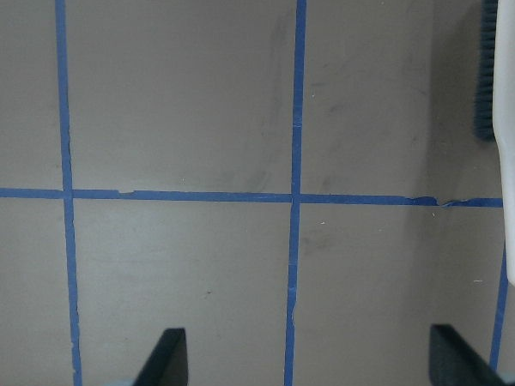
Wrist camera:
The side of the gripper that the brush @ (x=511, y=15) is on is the right.
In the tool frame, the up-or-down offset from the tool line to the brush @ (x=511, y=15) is 19.7 centimetres up.
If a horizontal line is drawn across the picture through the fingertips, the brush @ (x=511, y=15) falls above it.
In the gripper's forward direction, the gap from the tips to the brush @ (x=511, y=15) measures 20.9 centimetres.
